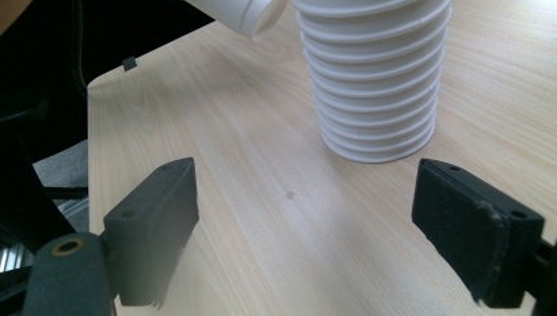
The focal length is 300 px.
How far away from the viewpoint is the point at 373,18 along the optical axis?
5.52 inches

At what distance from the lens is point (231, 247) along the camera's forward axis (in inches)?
7.69

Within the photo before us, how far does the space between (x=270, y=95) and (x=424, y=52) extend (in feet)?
0.568

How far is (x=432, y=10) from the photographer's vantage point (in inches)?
5.58

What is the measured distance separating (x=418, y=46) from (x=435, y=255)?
111 millimetres

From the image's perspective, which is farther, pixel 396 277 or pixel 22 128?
pixel 22 128

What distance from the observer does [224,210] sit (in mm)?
218

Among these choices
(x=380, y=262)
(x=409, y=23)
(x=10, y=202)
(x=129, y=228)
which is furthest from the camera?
(x=10, y=202)

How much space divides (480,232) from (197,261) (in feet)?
0.555

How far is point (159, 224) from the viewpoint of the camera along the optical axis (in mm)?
71

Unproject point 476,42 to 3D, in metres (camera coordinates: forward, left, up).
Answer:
(0.279, -0.190, 0.111)

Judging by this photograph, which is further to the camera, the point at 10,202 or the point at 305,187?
the point at 10,202

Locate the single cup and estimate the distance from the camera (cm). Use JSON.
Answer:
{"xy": [240, 8], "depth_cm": 26.4}

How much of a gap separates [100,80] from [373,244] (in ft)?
1.555

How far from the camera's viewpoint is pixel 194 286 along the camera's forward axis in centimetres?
18.3

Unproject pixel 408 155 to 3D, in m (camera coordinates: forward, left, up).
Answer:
(0.207, -0.092, 0.002)

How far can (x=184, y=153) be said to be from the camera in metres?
0.276

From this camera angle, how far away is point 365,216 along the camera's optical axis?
0.186 m
